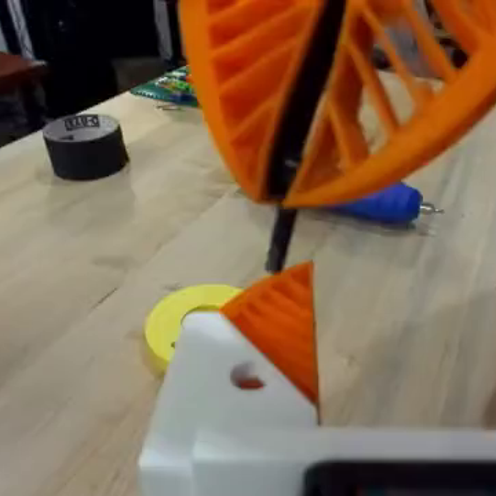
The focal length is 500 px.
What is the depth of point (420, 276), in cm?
46.2
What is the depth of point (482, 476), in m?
0.081
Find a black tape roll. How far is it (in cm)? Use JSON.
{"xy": [84, 137], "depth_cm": 58.7}
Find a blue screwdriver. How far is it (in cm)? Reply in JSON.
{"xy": [393, 207], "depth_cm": 50.6}
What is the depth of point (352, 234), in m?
0.514
